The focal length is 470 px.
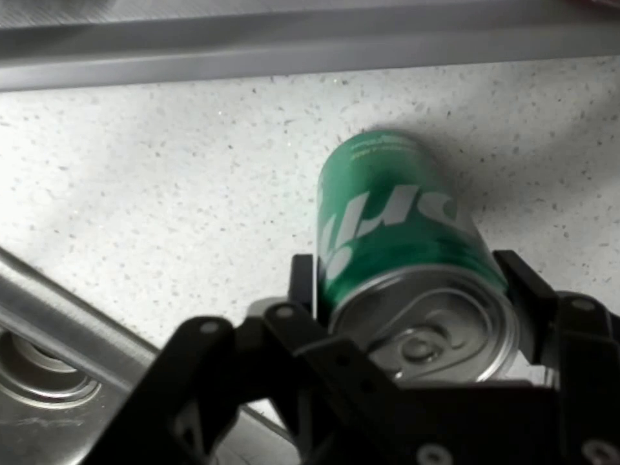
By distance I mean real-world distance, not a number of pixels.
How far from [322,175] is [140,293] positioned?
120 millimetres

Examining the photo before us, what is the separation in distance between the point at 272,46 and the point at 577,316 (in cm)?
13.3

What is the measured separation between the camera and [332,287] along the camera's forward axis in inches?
5.37

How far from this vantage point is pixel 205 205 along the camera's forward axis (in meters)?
0.224

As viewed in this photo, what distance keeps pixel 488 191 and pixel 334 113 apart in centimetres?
8.3

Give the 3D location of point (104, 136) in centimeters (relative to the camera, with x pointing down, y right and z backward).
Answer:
(-4.2, -9.0, -20.7)

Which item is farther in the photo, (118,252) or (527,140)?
(118,252)

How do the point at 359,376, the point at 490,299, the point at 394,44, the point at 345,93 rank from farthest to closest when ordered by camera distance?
the point at 345,93 > the point at 394,44 > the point at 490,299 > the point at 359,376

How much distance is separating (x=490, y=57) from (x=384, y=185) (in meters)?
0.067

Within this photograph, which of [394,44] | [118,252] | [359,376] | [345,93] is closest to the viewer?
[359,376]

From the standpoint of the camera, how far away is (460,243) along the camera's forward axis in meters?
0.133

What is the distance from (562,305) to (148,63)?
0.521ft

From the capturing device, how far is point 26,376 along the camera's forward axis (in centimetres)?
48.0

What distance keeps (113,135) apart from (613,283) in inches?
10.19

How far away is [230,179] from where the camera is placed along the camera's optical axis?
0.217 metres

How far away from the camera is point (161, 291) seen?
9.83 inches

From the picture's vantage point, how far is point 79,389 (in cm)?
48.1

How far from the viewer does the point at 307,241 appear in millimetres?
234

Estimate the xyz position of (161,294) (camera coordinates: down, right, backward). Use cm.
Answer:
(3.3, -7.9, -25.1)

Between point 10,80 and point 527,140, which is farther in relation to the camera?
point 527,140

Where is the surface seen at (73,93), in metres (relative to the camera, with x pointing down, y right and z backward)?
(-0.058, -0.099, -0.198)

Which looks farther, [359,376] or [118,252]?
[118,252]

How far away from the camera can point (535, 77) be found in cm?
19.4
